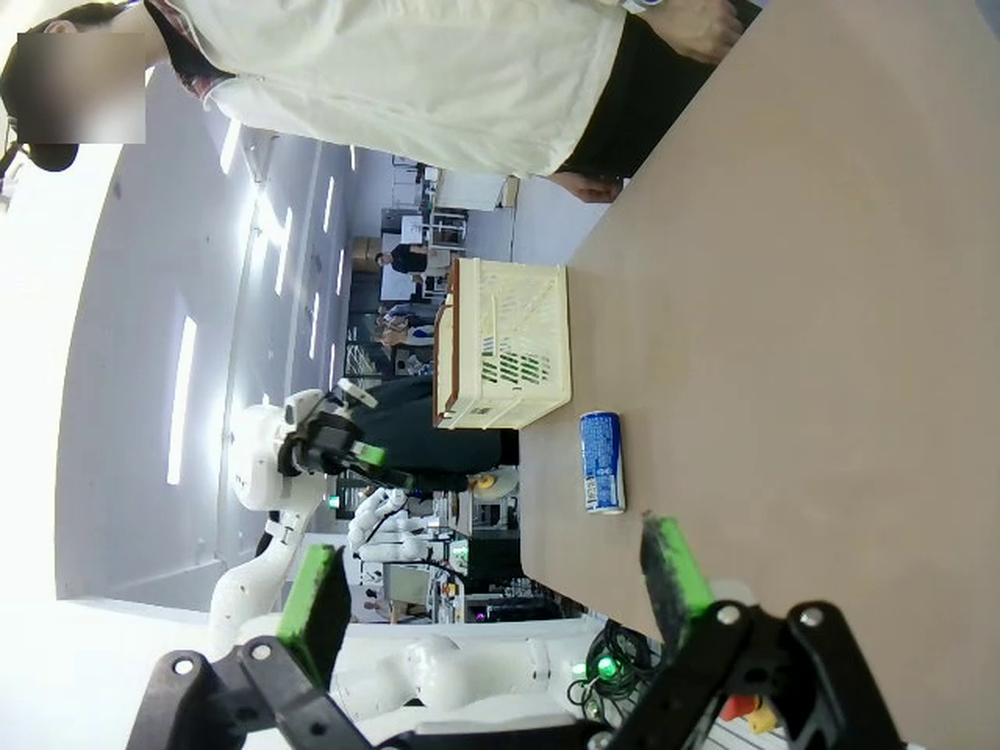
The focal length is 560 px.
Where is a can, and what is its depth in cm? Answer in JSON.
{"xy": [599, 425], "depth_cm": 74.1}
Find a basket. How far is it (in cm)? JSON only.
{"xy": [502, 327], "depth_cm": 95.2}
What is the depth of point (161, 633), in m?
1.514
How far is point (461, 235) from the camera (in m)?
4.868
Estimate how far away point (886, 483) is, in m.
0.309
